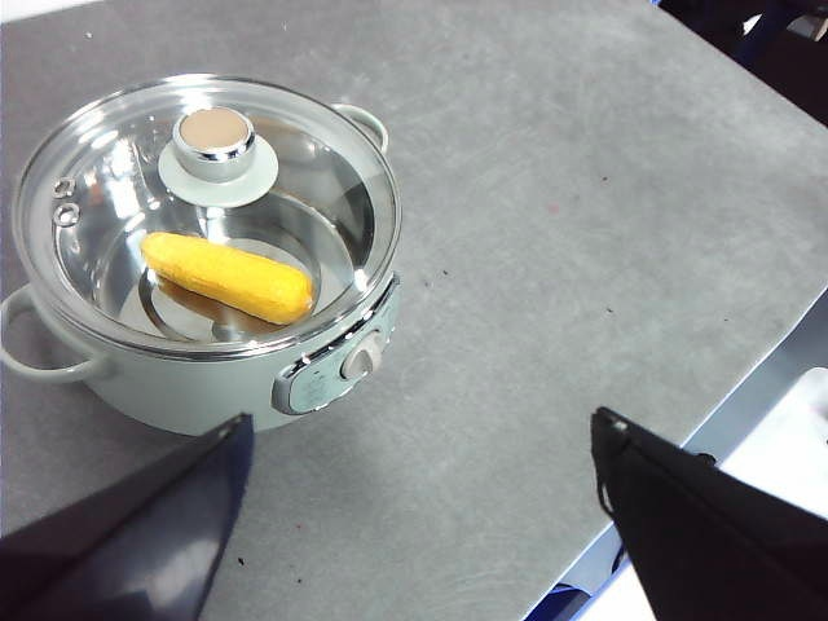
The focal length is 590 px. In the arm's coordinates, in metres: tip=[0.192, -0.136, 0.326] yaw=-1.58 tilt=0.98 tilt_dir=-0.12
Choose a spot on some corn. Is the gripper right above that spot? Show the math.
Corn: at (229, 277)
Where the gripper would land: below the picture
Gap right in the picture ≈ -0.105 m
Gap up in the picture ≈ 0.207 m
Picture right, in the arm's axes = (cos(yaw), sin(yaw)) = (cos(-1.58), sin(-1.58)) = (-0.009, -1.000)
Picture up, in the arm's axes = (-sin(yaw), cos(yaw)) = (1.000, -0.009)
Move = gap right * picture right + gap up * picture up = -0.105 * (-0.009, -1.000) + 0.207 * (1.000, -0.009) = (0.208, 0.103) m
Target = tip + move = (0.192, -0.136) + (0.208, 0.103) = (0.400, -0.033) m
Length of the move = sqrt(0.208^2 + 0.103^2) = 0.232 m
Lined up (within 0.02 m)? 0.232 >= 0.02, so no
